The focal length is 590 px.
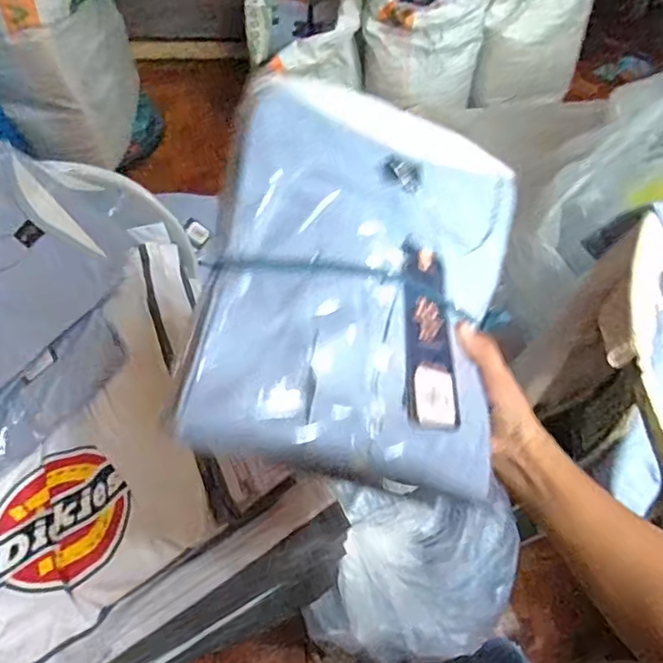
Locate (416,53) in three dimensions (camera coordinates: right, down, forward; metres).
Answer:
(0.199, -0.648, 1.381)

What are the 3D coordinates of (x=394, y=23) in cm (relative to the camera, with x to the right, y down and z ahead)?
(14.0, -68.8, 132.5)

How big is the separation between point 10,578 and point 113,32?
57.64 inches

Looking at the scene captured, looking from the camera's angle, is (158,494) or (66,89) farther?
(66,89)

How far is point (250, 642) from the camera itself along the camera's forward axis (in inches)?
45.18

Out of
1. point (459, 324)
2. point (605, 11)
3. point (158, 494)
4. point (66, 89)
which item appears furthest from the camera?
point (605, 11)

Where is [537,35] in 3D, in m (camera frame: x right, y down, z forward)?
(0.498, -0.716, 1.429)

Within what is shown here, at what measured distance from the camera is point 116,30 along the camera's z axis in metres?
1.601

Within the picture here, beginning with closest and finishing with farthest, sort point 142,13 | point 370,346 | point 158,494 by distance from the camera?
point 370,346 → point 158,494 → point 142,13

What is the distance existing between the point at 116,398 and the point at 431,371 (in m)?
0.364

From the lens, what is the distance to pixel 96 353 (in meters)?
0.609

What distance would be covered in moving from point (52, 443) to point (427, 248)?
46.7 centimetres

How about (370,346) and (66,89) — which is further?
(66,89)

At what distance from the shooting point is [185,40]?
1.874 meters

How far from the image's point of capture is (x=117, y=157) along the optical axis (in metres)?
1.708

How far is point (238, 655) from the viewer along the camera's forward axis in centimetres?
114.3

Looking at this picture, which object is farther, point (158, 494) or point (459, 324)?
point (158, 494)

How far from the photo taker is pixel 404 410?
353 millimetres

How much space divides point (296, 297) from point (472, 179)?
174 millimetres

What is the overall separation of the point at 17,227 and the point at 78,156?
1058mm

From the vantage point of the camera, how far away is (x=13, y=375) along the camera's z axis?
2.029 feet

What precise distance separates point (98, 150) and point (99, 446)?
119.5cm

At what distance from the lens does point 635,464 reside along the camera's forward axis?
0.746 meters
